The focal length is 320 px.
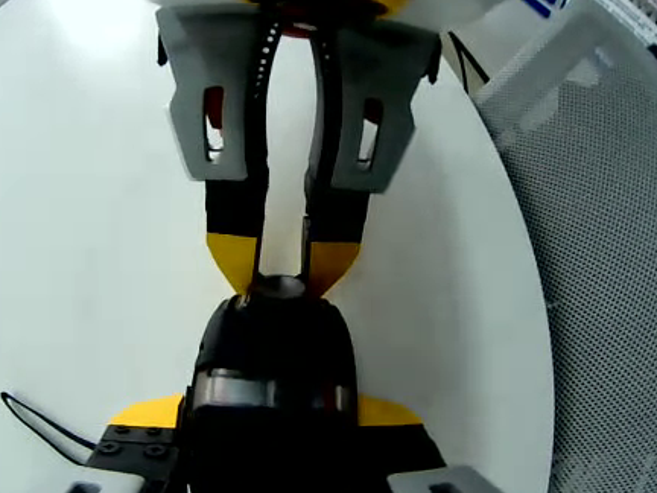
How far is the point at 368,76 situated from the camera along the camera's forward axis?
0.092m

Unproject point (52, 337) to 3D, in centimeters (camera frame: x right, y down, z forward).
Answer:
(-14.7, 5.0, 12.1)

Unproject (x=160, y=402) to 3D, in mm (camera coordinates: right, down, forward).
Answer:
(-55, 53, 88)

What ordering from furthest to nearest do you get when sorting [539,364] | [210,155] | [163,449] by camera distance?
[539,364] → [210,155] → [163,449]

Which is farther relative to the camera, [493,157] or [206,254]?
[493,157]

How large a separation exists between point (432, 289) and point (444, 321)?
0.77 inches

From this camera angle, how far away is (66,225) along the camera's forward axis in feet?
0.489

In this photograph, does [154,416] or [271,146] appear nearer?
[154,416]

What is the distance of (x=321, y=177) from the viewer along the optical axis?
0.375ft

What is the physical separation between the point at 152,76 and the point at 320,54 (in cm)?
21.3

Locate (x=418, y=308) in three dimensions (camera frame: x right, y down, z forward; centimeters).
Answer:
(5.0, 3.3, 17.0)

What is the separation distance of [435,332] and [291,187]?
11.7cm

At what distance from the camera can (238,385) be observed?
0.220ft

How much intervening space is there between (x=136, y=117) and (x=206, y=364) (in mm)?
210

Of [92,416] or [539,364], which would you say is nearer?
[92,416]

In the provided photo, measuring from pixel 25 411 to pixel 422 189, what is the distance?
0.282 meters

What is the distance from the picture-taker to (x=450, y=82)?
282 millimetres

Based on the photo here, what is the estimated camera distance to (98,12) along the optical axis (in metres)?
0.287

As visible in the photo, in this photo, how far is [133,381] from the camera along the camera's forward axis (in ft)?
0.407

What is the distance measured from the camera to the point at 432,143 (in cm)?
23.0

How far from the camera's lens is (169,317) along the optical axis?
5.59 inches

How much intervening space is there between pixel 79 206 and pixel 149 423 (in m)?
0.156

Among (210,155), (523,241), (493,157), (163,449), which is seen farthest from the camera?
(493,157)
